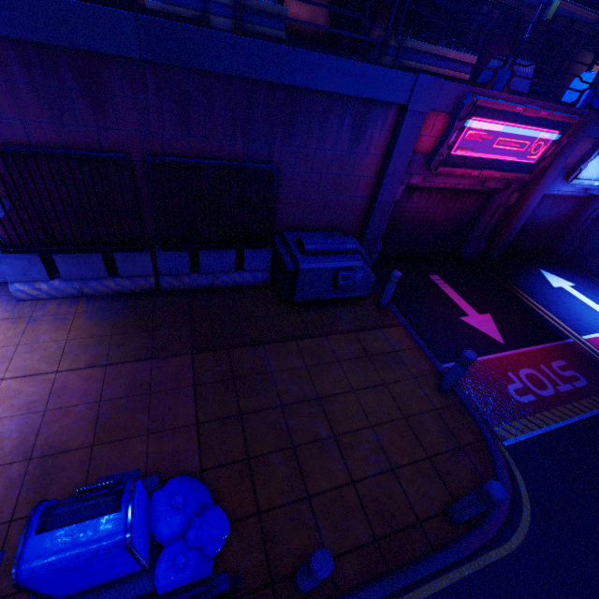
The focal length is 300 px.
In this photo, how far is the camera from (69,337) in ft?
17.9

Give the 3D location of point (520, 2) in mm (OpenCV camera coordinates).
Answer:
(8286, -11123, 11211)

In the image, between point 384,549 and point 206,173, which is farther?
point 206,173

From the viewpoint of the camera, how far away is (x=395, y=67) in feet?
19.0

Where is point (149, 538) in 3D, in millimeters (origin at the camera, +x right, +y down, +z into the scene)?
(-1699, 2704, 3387)

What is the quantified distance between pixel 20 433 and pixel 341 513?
4.56 m

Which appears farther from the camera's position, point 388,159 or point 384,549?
point 388,159

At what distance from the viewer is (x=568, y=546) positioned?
4.39 meters

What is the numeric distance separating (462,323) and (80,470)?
27.8 feet

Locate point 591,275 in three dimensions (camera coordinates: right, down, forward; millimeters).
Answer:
(11467, -936, 11742)

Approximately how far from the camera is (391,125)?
6562mm

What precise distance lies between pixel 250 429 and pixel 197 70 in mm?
5898

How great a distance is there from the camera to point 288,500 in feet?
13.4

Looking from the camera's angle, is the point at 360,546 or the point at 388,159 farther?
the point at 388,159

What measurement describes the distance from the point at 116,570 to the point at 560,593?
5468 millimetres

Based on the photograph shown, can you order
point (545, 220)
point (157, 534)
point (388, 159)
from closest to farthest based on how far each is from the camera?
point (157, 534) < point (388, 159) < point (545, 220)

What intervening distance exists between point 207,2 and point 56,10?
6.80 ft

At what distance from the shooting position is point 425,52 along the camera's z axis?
18.9ft

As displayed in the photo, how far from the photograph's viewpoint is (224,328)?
6223 mm

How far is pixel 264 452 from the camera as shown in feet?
14.8

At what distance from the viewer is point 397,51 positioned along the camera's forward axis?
222 inches

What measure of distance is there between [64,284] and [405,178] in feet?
26.7

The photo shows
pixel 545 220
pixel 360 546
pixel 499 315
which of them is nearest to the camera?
pixel 360 546
